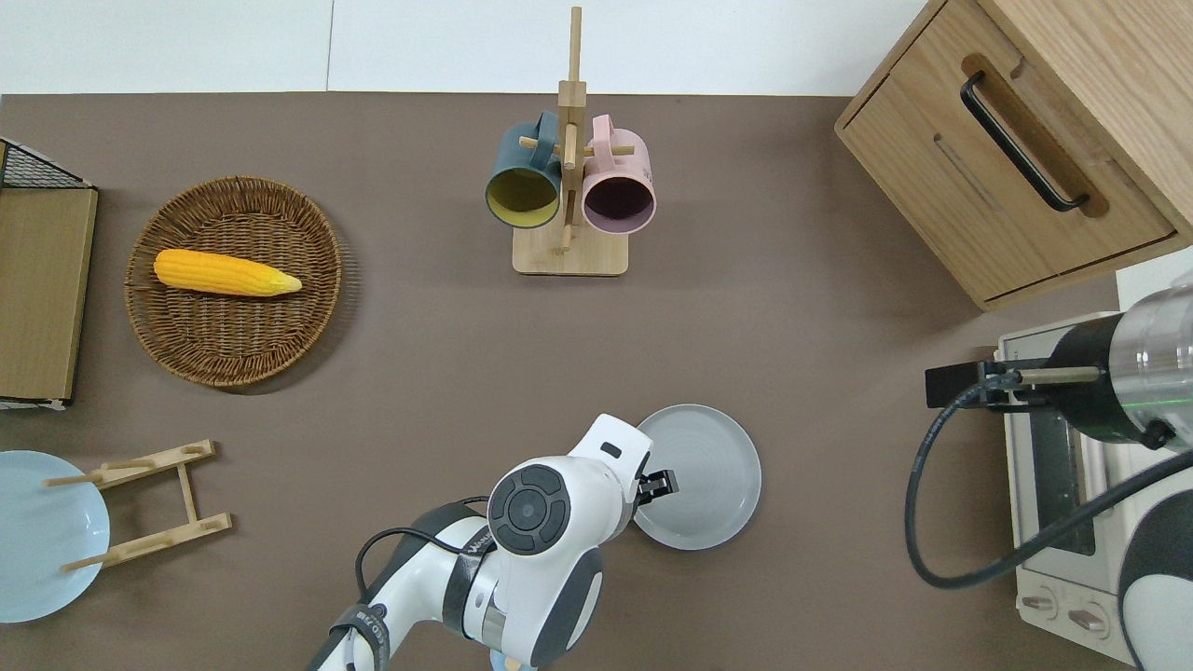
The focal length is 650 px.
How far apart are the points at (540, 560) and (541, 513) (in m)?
0.04
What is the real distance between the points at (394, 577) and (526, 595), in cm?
11.5
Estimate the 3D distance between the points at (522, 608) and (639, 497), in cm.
23.8
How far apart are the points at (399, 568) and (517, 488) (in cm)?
13.2
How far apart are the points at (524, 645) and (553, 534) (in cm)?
10.3
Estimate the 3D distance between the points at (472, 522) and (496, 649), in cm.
10.8
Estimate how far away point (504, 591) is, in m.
0.52
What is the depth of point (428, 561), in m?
0.55
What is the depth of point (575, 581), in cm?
53.3
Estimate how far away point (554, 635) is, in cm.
52.4
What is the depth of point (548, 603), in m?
0.52
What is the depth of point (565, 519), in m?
0.50
